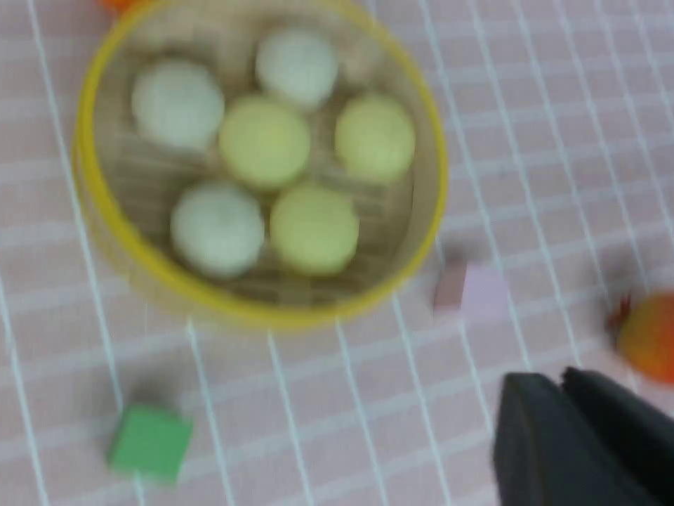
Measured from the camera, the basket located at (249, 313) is 30.8cm away.
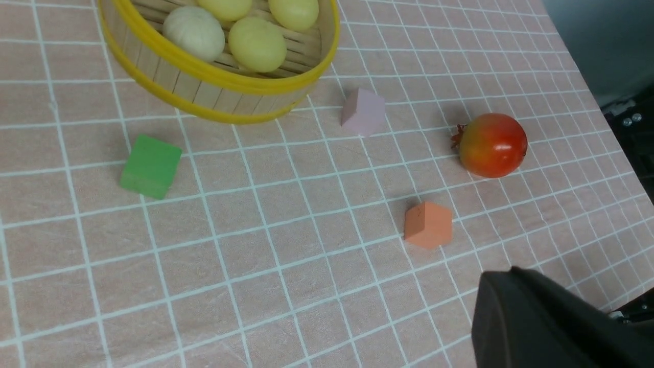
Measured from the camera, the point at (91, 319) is 33.6cm away.
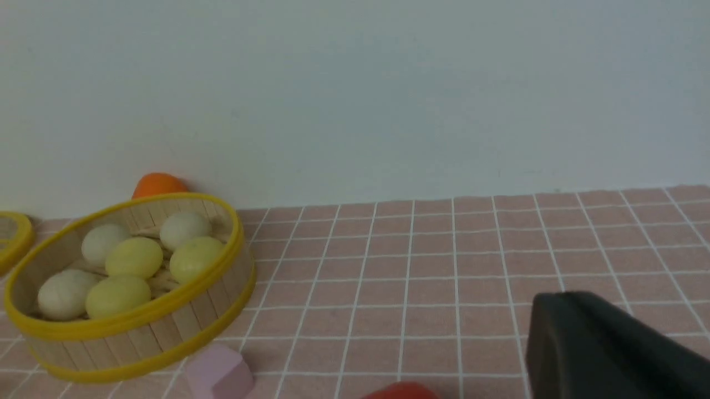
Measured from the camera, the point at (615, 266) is 46.9cm away.
